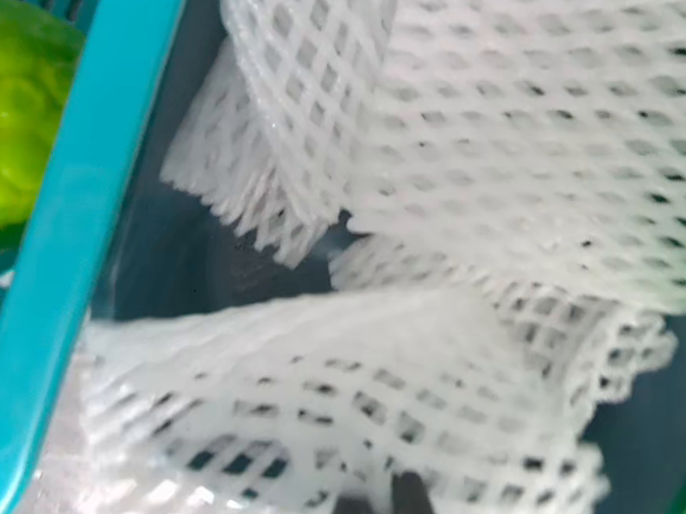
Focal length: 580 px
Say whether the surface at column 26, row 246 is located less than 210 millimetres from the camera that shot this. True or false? True
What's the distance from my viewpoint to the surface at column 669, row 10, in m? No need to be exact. About 0.11 metres from the camera.
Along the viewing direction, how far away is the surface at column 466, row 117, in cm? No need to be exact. Estimated at 13 centimetres.
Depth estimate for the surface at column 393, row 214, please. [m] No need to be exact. Approximately 0.15 metres.
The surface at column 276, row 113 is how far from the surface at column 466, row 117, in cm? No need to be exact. Close to 4 centimetres.
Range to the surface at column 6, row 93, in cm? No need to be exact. Depth: 14 centimetres.
